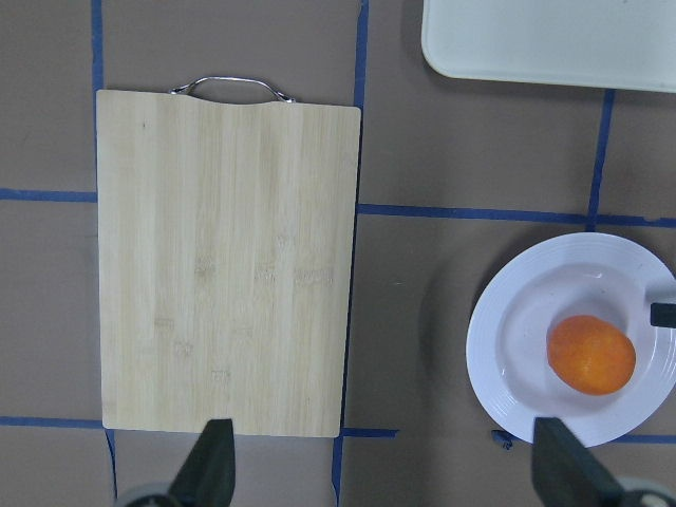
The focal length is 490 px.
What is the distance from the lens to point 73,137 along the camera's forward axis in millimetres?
461

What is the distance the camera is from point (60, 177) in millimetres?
468

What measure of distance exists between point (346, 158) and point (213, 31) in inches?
6.62

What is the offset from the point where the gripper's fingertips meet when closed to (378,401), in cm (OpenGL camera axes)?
(2.8, -9.8, -36.0)

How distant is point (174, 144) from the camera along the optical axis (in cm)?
45.3

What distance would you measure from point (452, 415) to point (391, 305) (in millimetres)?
141

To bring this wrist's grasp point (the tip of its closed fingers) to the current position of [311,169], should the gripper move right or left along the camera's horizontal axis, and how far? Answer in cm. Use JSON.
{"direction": "left", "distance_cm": 4.0}

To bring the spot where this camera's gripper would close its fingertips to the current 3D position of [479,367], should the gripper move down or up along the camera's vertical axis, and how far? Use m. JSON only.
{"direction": "down", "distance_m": 0.053}

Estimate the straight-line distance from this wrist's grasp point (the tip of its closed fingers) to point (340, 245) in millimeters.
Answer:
322

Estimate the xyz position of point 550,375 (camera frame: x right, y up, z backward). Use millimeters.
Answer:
(220, -126, -513)

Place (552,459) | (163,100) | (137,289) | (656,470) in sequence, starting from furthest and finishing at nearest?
(656,470) > (137,289) > (163,100) > (552,459)

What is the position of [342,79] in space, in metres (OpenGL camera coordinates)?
(0.002, 0.165, -0.460)

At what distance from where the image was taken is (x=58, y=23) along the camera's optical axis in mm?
443

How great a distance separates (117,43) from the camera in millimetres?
448

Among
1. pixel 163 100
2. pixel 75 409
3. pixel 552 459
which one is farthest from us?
pixel 75 409

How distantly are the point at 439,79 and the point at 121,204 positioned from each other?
0.322m

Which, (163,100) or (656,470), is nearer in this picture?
(163,100)

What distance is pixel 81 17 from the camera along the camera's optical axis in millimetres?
443

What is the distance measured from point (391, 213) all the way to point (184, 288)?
0.216m

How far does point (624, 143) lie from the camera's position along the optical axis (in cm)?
48.0

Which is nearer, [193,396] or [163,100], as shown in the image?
[163,100]

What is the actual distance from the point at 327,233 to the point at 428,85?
170 millimetres

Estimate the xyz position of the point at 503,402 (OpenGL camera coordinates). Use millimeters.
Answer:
(164, -149, -494)

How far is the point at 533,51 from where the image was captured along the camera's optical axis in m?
0.457

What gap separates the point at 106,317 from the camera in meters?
0.482

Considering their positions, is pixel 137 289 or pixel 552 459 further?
pixel 137 289

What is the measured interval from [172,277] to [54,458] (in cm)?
24.7
